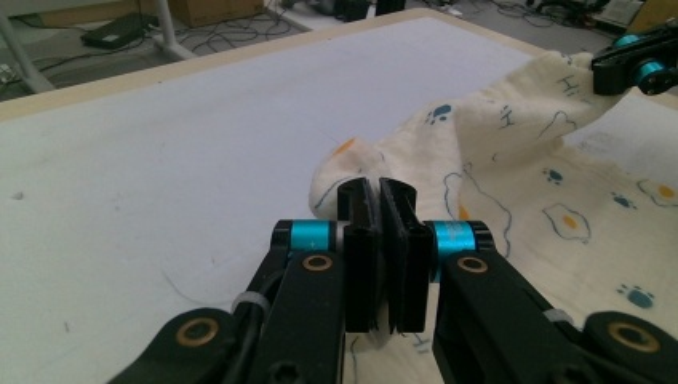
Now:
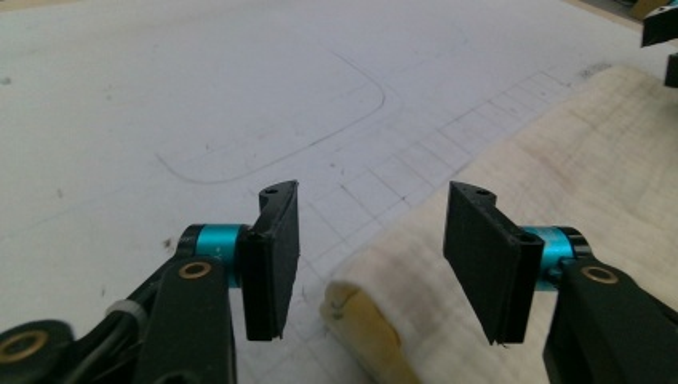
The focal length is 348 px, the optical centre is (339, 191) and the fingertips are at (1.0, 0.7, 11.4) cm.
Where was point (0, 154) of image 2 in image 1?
[10, 283]
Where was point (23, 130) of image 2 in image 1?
[33, 252]
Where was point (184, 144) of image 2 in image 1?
[190, 259]
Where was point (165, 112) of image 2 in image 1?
[171, 221]
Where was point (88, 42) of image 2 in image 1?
[99, 145]
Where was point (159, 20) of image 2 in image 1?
[165, 114]
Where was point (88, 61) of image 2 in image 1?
[98, 167]
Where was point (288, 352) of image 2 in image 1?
out of view
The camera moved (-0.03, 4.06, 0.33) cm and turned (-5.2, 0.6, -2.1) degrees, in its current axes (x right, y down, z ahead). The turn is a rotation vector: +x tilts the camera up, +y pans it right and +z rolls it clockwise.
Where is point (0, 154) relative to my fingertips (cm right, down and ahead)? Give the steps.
In image 1: (10, 283)
Lens distortion: small
Corrected for the turn = (10, 283) rotated by (5.2, -0.6, 2.1) degrees = (7, 239)
Parallax in y = 239 - 154 = 85 px
Pixels from centre = 239 - 191 = 48 px
Depth = (focal length * move down - pixels from centre * move ahead) / parallax = (348 * 4.06 - 48 * 0.33) / 85 = (1412.88 - 15.84) / 85 = 1397.04 / 85 = 16.4 cm
Right of the camera = (x - centre x) * depth / focal length = (0 - 339) * 16.4 / 348 = -16.0 cm
Down from the camera = (y - centre y) * depth / focal length = (154 - 191) * 16.4 / 348 = -1.7 cm
Offset = (right, down, depth) - fingertips = (-16.0, -1.7, 16.4) - (1.0, 0.7, 11.4) = (-17.0, -2.4, 5.0) cm
Would closing now pinch that exact spot? no
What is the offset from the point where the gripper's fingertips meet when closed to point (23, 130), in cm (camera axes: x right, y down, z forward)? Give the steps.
In image 1: (33, 252)
Lens distortion: small
Corrected for the turn = (33, 252) rotated by (5.2, -0.6, 2.1) degrees = (28, 209)
Parallax in y = 209 - 130 = 79 px
Pixels from centre = 209 - 191 = 18 px
Depth = (focal length * move down - pixels from centre * move ahead) / parallax = (348 * 4.06 - 18 * 0.33) / 79 = (1412.88 - 5.94) / 79 = 1406.94 / 79 = 17.8 cm
Right of the camera: about -16.3 cm
Down from the camera: about -3.2 cm
Offset = (right, down, depth) - fingertips = (-16.3, -3.2, 17.8) - (1.0, 0.7, 11.4) = (-17.3, -3.9, 6.4) cm
Would closing now pinch that exact spot? no
